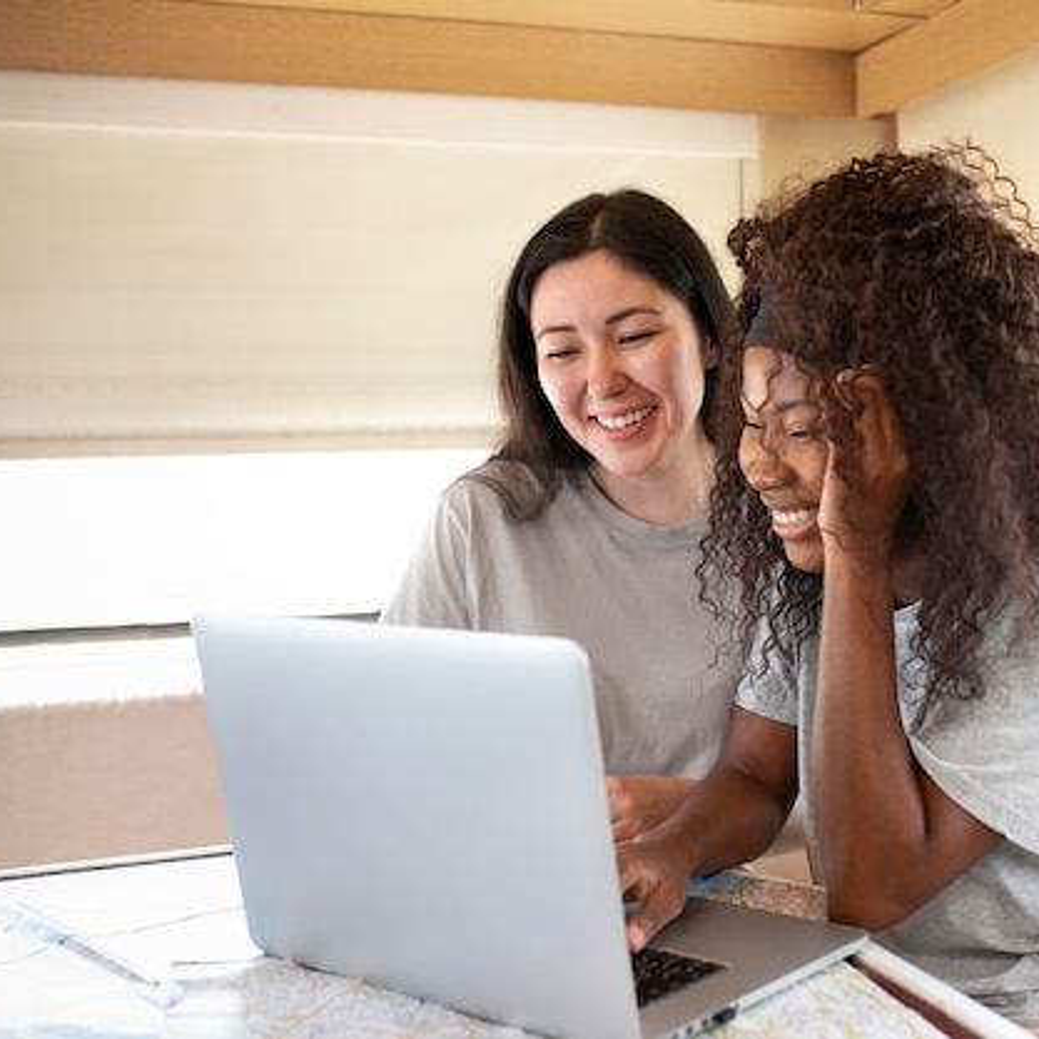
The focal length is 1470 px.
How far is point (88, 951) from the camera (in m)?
1.45
